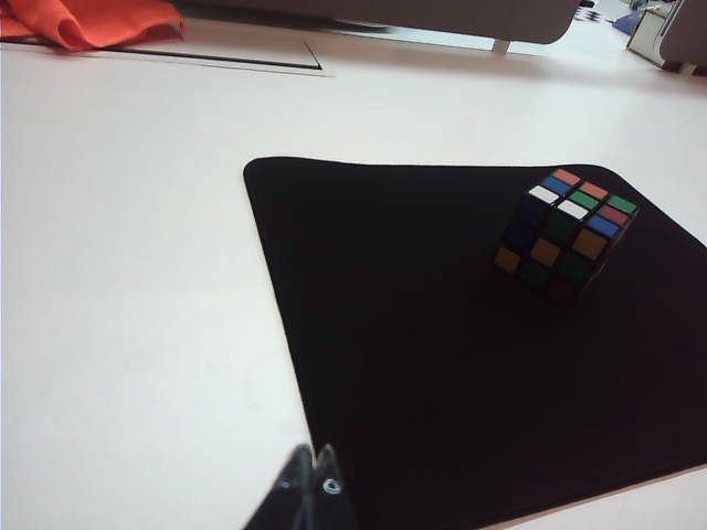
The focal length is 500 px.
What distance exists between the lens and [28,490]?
0.596 ft

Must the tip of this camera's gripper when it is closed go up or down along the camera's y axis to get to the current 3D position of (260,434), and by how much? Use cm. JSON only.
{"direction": "down", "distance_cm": 3.4}

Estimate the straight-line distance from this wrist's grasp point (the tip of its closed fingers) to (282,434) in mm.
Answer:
131

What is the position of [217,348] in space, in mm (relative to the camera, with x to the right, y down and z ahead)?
(-72, 40, 247)

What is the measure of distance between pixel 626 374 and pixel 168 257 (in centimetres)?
26.8

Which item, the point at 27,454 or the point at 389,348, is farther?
the point at 389,348

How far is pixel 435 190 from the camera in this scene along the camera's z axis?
403 mm

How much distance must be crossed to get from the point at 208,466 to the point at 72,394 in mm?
67

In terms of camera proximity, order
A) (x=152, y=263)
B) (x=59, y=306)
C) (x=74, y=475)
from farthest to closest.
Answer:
(x=152, y=263), (x=59, y=306), (x=74, y=475)

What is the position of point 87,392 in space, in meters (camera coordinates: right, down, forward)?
(-0.118, 0.054, 0.216)

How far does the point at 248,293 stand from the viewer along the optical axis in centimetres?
27.9

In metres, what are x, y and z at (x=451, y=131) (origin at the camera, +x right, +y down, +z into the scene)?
(0.089, -0.136, 0.507)

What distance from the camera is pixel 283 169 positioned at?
383mm

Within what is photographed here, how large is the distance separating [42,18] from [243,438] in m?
0.46

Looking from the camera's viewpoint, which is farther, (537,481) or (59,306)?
(59,306)

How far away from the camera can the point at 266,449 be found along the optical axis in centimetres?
21.2

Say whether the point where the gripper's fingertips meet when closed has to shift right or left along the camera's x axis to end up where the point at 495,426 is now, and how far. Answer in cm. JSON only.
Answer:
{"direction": "right", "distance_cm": 7.2}

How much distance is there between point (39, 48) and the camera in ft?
1.53

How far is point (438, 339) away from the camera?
27.7cm

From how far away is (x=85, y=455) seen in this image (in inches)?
7.69

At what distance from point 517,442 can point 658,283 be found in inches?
7.90

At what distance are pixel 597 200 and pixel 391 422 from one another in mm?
193

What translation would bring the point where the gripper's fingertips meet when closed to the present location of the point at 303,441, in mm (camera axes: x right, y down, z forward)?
(-17, 38, 123)

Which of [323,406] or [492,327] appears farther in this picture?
[492,327]

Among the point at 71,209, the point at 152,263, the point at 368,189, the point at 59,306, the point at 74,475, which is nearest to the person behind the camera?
the point at 74,475

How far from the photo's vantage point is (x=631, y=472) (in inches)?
9.30

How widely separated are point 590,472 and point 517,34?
69.3 centimetres
